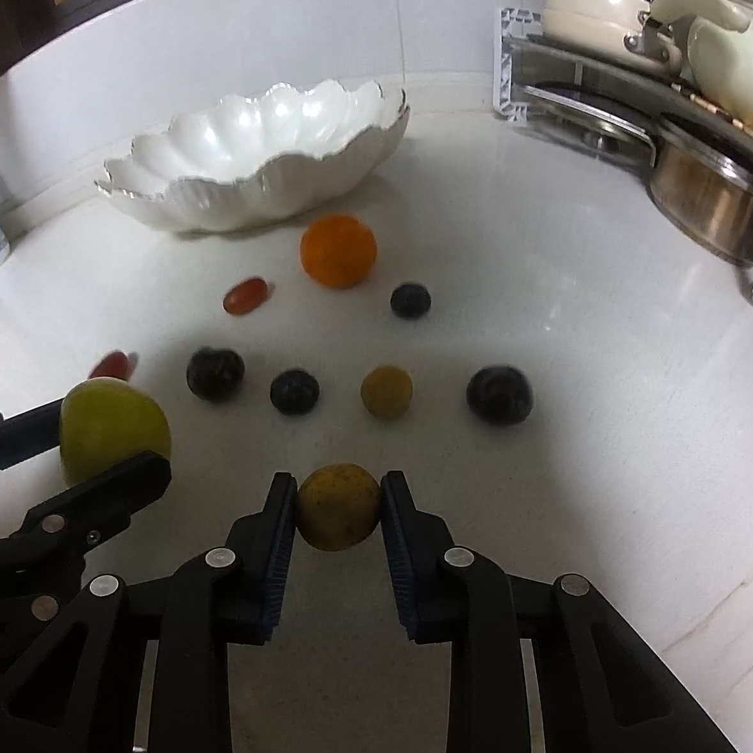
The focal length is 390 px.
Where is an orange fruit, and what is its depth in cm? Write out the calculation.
Location: (337, 245)
Edge pixels: (315, 279), (361, 221)
Apparent span = sqrt((361 - 315)**2 + (279 - 221)**2) = 74 px
True span ~ 4.3 cm
Distance = focal length * true span / apparent span = 390 * 4.3 / 74 = 22.7 cm
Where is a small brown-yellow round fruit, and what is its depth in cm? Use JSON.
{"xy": [337, 501], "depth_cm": 10.7}
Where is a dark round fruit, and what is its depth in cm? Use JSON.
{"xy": [500, 397], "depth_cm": 15.1}
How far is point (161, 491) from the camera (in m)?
0.120
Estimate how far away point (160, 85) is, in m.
0.355
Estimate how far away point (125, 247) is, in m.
0.312
